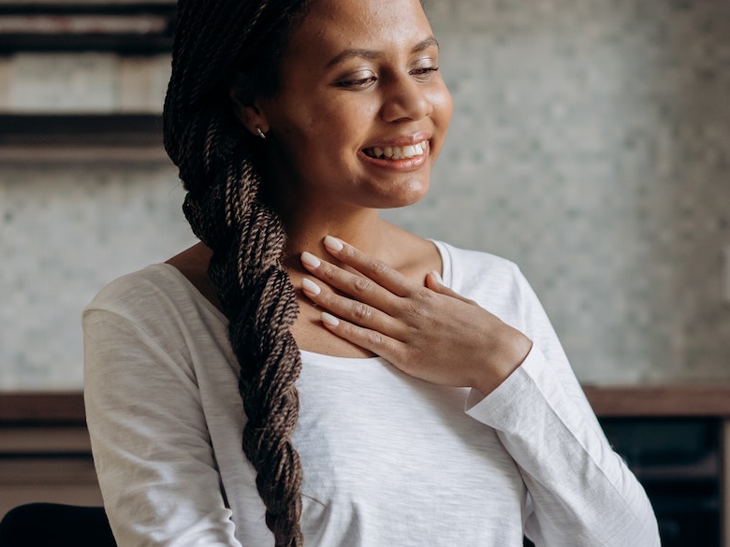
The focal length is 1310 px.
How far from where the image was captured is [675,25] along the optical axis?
99.1 inches

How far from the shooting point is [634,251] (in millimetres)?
2504

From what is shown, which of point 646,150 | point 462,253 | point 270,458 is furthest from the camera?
point 646,150

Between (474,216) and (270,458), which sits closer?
(270,458)

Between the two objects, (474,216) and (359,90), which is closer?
(359,90)

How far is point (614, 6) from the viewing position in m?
2.53

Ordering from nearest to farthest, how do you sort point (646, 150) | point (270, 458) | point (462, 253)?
point (270, 458) < point (462, 253) < point (646, 150)

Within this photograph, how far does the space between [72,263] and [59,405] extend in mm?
608

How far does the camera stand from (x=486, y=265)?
4.36 ft

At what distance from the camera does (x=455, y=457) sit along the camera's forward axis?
1139mm

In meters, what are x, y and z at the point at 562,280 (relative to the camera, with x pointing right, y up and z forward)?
(0.38, -0.01, 2.51)

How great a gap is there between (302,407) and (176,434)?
0.13m

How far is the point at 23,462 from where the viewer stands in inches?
79.0

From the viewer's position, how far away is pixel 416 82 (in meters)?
1.19

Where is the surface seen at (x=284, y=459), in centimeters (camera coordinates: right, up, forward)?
(-6, -15, 103)

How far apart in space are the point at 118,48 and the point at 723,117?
117 cm

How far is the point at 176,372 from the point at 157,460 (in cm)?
9

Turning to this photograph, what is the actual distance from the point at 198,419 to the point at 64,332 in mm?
1534

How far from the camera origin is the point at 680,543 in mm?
1934

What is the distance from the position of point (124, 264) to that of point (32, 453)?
618 millimetres

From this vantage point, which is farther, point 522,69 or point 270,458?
point 522,69

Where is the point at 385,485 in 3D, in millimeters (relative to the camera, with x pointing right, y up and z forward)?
(17, -180, 1105)

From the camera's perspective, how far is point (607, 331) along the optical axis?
98.5 inches
